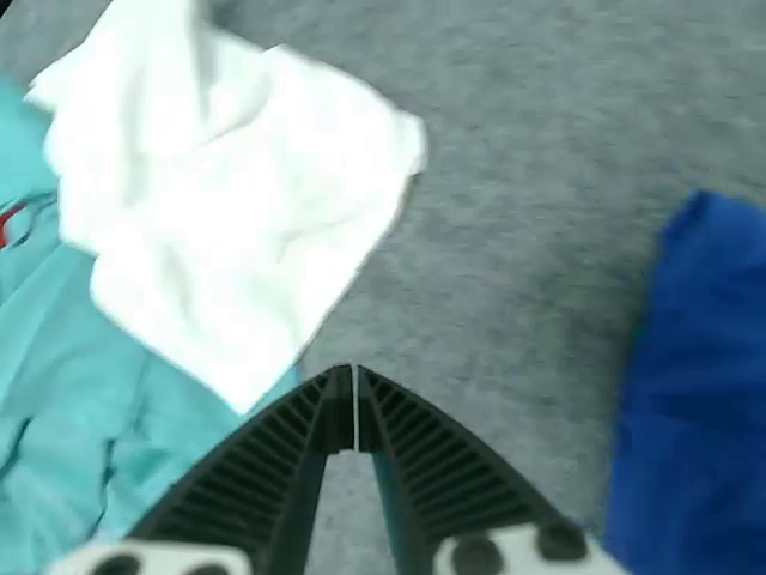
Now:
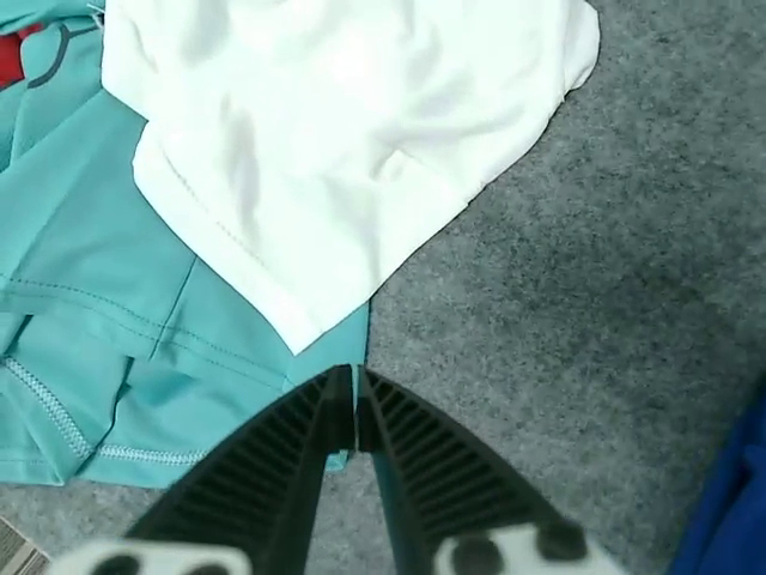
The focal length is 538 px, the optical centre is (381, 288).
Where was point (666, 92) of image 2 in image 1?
[485, 162]
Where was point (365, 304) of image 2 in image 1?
[295, 366]
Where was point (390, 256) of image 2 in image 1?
[307, 324]
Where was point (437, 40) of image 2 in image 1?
[308, 160]
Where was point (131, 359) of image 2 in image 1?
[111, 443]
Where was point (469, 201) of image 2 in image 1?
[359, 269]
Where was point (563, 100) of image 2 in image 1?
[409, 182]
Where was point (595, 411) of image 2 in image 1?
[499, 417]
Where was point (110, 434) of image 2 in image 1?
[103, 518]
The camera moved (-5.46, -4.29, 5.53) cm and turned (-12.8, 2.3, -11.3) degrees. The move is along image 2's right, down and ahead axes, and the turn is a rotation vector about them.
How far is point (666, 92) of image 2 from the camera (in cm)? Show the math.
Same point in image 1: (485, 162)
Lens distortion: small
With the camera's turn undone = (485, 162) rotated by (12.8, -2.3, 11.3) degrees = (507, 52)
Shift in x = 507 − 666 = -159 px
Pixels from centre = 507 − 381 = 126 px
Depth = (focal length × move right − pixels from centre × move ahead) ÷ shift = (538 × (-5.46) − 126 × 5.53) ÷ (-159) = (-2937.48 − 696.78) ÷ (-159) = -3634.26 ÷ (-159) = 22.9 cm
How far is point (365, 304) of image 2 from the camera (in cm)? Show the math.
Same point in image 1: (295, 366)
Lens distortion: small
With the camera's turn undone = (295, 366) rotated by (12.8, -2.3, 11.3) degrees = (271, 225)
Shift in x = 271 − 365 = -94 px
Pixels from centre = 271 − 381 = -110 px
Depth = (focal length × move right − pixels from centre × move ahead) ÷ shift = (538 × (-5.46) − (-110) × 5.53) ÷ (-94) = (-2937.48 − (-608.3)) ÷ (-94) = -2329.18 ÷ (-94) = 24.8 cm
